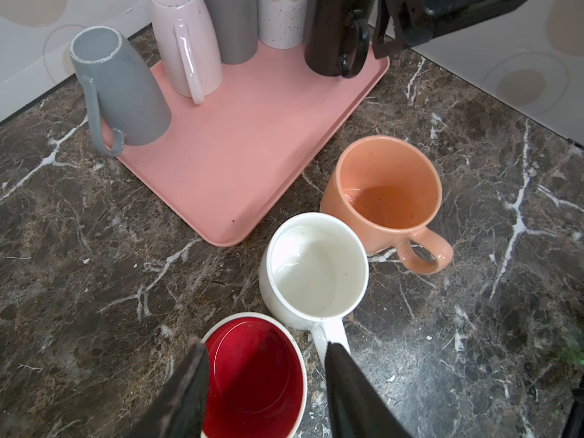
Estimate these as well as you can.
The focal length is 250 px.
**Could you estimate how far the speckled mug at pixel (280, 23) is from the camera? A rough figure will do.**
About 357 mm

**What's the distance to the pink tray at pixel (234, 163) from the camera position? A rough figure will do.**
About 315 mm

**Can you tell how far the tabletop at pixel (33, 303) is from the camera? A rough figure will do.**
About 236 mm

**what is distance of the point at (262, 16) to the camera
A rough figure will do.**
About 353 mm

**How far off is the point at (101, 397) from whoever took this picture? A rough figure will do.**
About 218 mm

**Is the distance from the camera to the point at (557, 55) smaller than the distance from the camera to the point at (337, 348)? Answer yes or no.**
No

